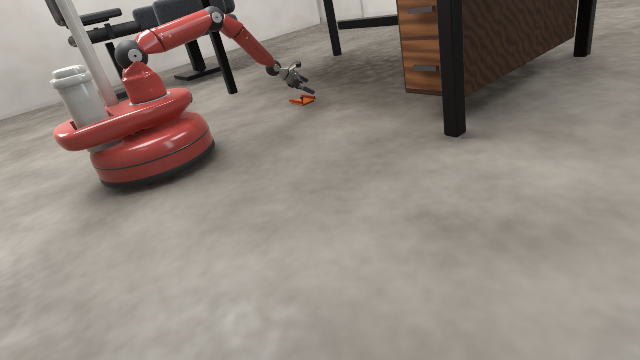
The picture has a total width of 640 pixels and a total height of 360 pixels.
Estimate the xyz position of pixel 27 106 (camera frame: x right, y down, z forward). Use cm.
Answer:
(-314.0, -78.9, 399.7)

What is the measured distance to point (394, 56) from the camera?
2.580 metres

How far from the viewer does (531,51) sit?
4.804 ft

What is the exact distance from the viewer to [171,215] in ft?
3.894

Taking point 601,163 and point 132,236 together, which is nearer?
point 601,163

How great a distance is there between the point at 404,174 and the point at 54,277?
39.99 inches

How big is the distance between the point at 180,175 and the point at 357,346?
1086 mm

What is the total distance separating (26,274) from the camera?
1.055 m

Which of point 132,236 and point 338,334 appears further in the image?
point 132,236

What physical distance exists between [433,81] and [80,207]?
1385 mm

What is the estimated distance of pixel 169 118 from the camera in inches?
58.87

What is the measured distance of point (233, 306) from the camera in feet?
2.529

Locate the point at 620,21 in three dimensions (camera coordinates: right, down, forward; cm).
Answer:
(172.2, -90.8, 213.3)

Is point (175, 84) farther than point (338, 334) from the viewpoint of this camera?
Yes

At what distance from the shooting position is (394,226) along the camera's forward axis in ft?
2.933

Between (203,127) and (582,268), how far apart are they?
1347 millimetres

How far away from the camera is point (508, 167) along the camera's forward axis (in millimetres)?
1019

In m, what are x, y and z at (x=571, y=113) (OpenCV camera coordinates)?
(0.830, -0.219, 1.228)

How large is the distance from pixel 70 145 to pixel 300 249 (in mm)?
985

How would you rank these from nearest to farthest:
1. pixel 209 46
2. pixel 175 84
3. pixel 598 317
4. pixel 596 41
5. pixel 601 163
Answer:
pixel 598 317
pixel 601 163
pixel 596 41
pixel 175 84
pixel 209 46

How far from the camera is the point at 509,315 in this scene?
61.8 centimetres

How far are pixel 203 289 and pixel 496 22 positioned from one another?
124.5 cm

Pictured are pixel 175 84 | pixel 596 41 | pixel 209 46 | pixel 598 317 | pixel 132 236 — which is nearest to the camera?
pixel 598 317
